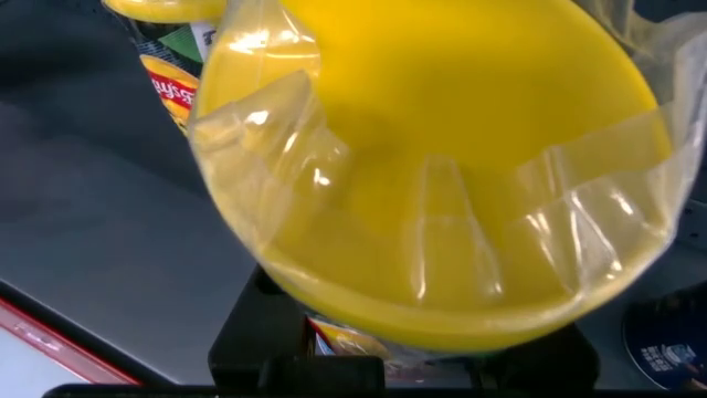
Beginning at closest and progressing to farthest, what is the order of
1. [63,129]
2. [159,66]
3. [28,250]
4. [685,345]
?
[159,66] → [685,345] → [28,250] → [63,129]

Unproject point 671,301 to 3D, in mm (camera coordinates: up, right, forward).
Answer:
(-71, 226, 251)

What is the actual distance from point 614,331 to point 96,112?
0.512 metres

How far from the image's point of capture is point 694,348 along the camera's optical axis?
0.725ft

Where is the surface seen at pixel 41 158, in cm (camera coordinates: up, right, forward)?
(3.9, -28.9, 33.7)

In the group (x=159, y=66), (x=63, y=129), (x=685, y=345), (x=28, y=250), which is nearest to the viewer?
(x=159, y=66)

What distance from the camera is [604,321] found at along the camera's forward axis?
0.276m

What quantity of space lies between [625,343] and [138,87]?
1.677 ft

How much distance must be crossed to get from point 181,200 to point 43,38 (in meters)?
0.314

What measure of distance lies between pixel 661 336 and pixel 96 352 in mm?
390

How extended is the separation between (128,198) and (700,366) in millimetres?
432

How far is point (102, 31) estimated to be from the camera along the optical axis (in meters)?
0.445

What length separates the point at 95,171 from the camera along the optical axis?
0.331m

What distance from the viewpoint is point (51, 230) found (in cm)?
29.6

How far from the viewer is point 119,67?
1.345ft

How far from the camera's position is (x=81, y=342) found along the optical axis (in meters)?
0.254

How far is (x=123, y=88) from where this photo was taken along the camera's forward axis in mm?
392

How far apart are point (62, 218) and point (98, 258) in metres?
0.056

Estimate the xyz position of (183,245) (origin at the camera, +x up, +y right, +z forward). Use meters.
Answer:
(-0.038, -0.135, 0.293)

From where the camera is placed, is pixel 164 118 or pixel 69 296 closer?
pixel 69 296

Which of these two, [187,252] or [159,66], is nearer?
[159,66]

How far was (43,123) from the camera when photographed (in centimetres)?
36.1
